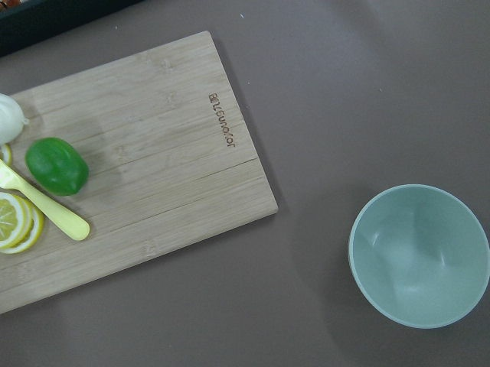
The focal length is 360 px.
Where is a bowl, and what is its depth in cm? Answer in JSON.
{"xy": [419, 252], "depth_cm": 39.2}
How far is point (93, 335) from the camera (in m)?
0.38
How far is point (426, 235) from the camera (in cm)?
39.0
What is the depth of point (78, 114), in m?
0.41
